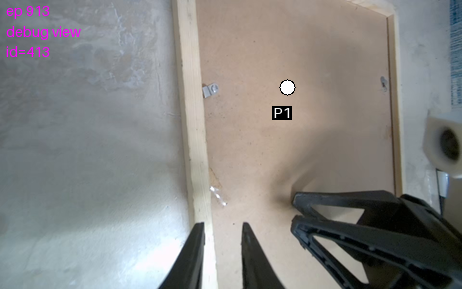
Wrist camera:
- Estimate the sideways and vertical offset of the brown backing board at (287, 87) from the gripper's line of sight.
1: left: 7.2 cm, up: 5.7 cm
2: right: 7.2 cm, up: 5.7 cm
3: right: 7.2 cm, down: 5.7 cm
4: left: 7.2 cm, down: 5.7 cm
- 2
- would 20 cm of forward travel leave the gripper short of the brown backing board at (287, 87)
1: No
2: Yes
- 1
